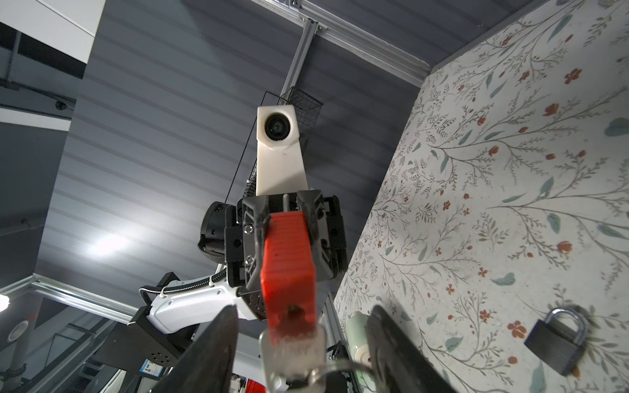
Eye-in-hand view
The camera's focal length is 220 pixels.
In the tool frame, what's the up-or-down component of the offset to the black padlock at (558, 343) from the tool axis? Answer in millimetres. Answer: Down 113mm.
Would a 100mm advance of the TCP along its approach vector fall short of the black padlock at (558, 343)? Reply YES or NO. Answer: NO.
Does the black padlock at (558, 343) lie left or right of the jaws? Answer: Right.
